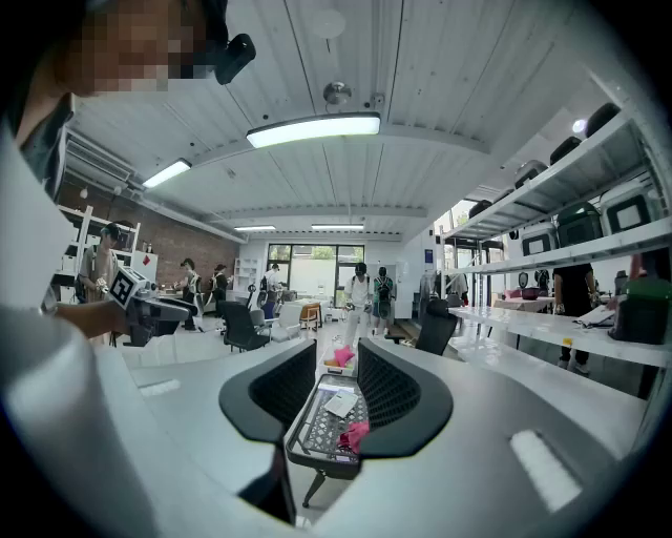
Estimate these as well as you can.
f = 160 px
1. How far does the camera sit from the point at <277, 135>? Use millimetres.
The distance from the camera to the point at <277, 135> is 1114 mm.
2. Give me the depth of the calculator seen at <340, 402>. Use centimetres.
Seen from the camera, the calculator seen at <340, 402> lies at a depth of 63.7 cm.
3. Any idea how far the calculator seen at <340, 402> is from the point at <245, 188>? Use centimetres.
The direct distance between the calculator seen at <340, 402> and the point at <245, 188> works out to 334.0 cm.
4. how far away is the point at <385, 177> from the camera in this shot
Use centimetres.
The range from the camera to the point at <385, 177> is 222.4 cm.
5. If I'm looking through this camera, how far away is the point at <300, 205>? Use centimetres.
The distance from the camera to the point at <300, 205> is 326.7 cm.
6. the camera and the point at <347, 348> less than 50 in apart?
no
